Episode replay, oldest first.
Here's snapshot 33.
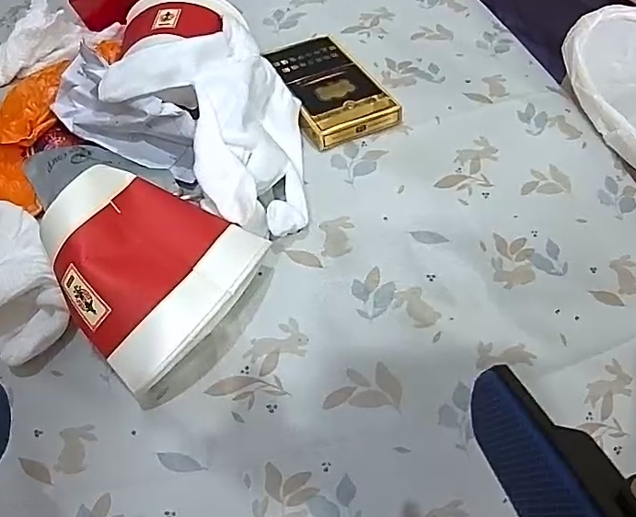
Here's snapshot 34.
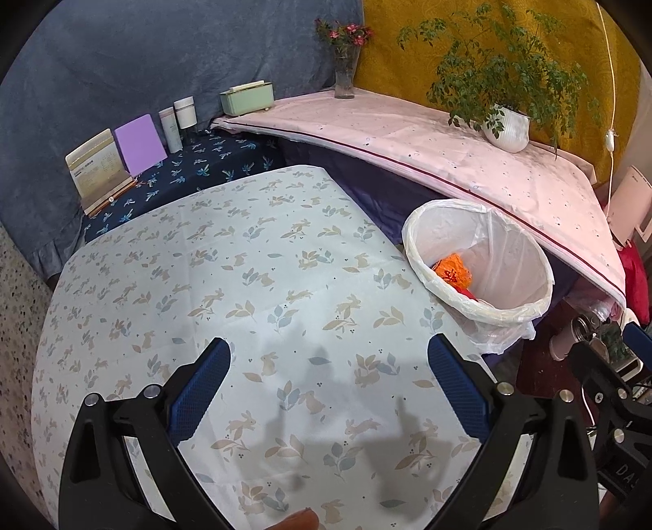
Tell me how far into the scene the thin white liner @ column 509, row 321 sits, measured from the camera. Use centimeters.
Relative to the camera, the thin white liner @ column 509, row 321 sits at a depth of 22.3 centimetres.
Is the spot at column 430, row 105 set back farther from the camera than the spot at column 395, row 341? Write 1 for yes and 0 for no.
1
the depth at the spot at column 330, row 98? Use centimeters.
The spot at column 330, row 98 sits 99.8 centimetres from the camera.
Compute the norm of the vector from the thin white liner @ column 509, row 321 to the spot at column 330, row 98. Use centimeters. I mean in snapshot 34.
The segment joining the thin white liner @ column 509, row 321 and the spot at column 330, row 98 has a length of 116.7 centimetres.
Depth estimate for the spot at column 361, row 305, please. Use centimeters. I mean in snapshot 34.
The spot at column 361, row 305 lies at roughly 26.7 centimetres from the camera.
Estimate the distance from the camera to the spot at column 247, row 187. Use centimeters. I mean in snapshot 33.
The distance from the camera to the spot at column 247, row 187 is 26.0 centimetres.
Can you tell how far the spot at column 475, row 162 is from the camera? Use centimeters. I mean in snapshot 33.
The spot at column 475, row 162 appears at a camera distance of 32.0 centimetres.
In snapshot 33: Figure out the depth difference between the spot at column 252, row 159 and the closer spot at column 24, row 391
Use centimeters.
The depth of the spot at column 252, row 159 exceeds that of the spot at column 24, row 391 by 4.2 centimetres.
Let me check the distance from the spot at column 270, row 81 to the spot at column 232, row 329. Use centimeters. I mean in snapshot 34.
A string stretched from the spot at column 270, row 81 to the spot at column 232, row 329 would measure 112.6 centimetres.
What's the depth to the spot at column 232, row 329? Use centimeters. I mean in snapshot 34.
The spot at column 232, row 329 is at a depth of 25.1 centimetres.
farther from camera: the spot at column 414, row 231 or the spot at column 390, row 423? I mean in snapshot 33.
Of the spot at column 414, row 231 and the spot at column 390, row 423, the one farther from the camera is the spot at column 414, row 231.
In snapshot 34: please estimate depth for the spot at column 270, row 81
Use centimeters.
Along the camera's viewing axis, the spot at column 270, row 81 is 90.2 centimetres out.
